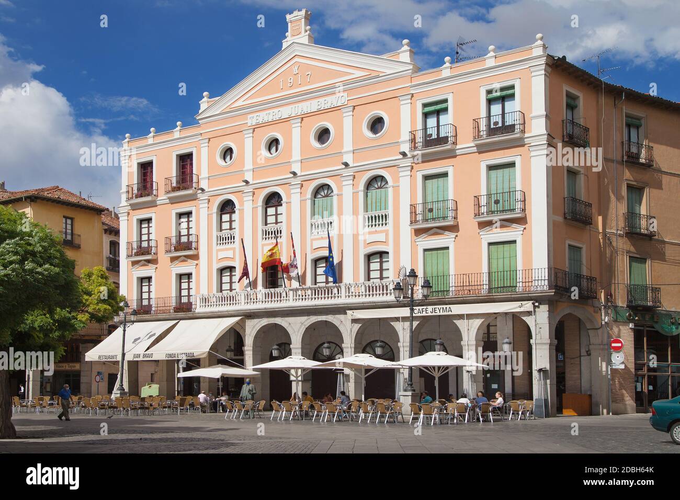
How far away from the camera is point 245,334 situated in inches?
1614

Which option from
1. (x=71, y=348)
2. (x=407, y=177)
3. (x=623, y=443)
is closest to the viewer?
(x=623, y=443)

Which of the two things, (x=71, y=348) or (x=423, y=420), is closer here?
(x=423, y=420)

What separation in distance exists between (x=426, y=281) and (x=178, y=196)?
18.7 meters

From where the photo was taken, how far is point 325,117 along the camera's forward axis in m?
40.3

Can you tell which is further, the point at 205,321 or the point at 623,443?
the point at 205,321

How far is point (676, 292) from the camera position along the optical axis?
38.8m

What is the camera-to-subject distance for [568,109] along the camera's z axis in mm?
36250

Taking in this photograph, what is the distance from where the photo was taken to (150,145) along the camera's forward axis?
46531 millimetres

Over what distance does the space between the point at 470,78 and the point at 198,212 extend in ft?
52.1

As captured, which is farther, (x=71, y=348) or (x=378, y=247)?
(x=71, y=348)

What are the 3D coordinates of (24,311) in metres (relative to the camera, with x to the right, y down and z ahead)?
(-8.52, 1.67, 23.50)

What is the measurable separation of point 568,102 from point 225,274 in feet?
59.8

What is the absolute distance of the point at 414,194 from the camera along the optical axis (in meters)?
37.4

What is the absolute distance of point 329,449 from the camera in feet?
63.4

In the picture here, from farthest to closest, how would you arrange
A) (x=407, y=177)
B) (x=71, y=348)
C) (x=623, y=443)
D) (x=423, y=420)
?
(x=71, y=348) → (x=407, y=177) → (x=423, y=420) → (x=623, y=443)

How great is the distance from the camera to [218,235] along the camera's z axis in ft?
142

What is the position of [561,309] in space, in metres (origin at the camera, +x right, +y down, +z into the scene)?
(8.68, 2.33, 34.12)

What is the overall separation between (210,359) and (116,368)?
8.64 meters

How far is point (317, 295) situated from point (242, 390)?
5.34 meters

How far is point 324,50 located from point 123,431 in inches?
835

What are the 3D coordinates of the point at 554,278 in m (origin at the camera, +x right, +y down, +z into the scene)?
(8.32, 1.10, 33.75)

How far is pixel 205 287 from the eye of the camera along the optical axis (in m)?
43.2
